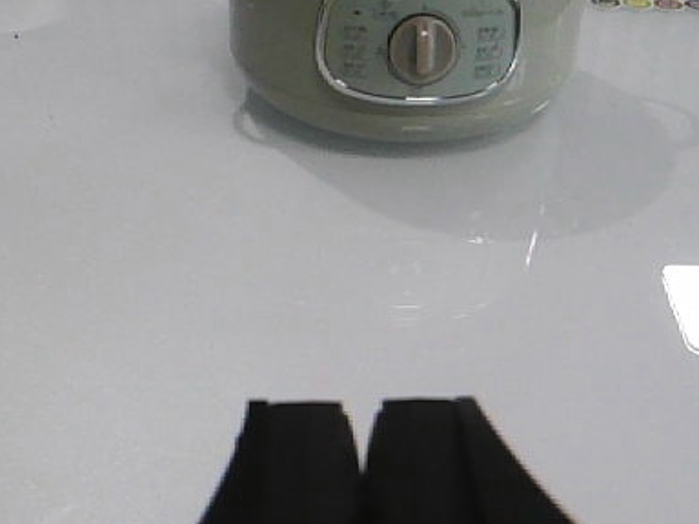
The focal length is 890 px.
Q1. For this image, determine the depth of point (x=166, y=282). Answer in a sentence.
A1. Point (x=166, y=282) appears at a camera distance of 484 mm.

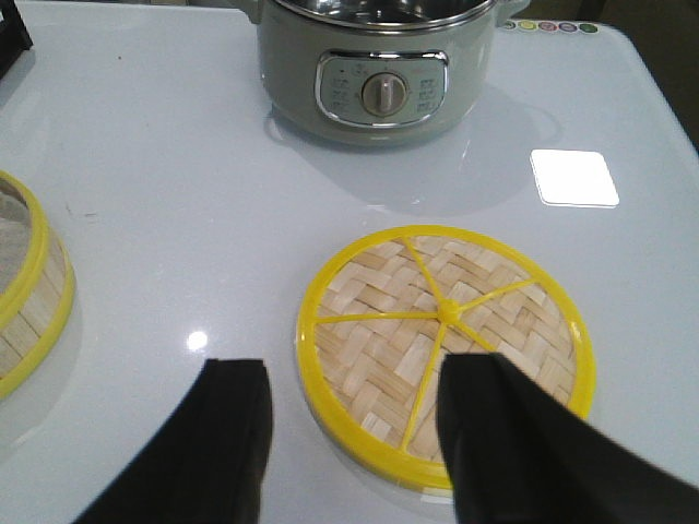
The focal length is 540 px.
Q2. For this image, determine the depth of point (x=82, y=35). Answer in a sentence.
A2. Point (x=82, y=35) appears at a camera distance of 702 mm.

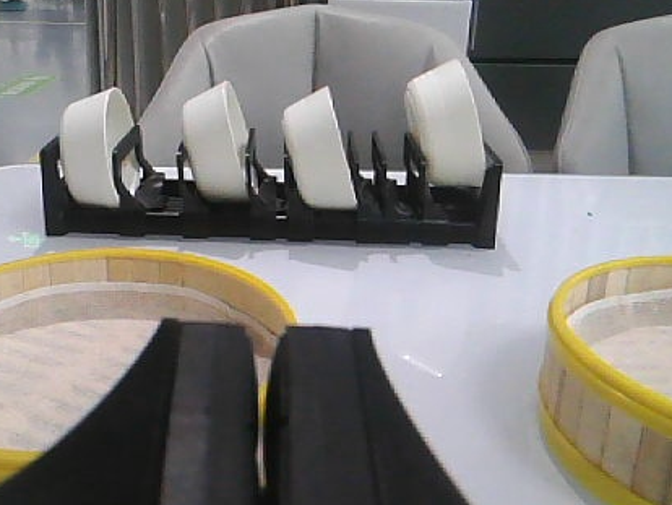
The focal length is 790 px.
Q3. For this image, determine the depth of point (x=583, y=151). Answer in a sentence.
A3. Point (x=583, y=151) appears at a camera distance of 1026 mm.

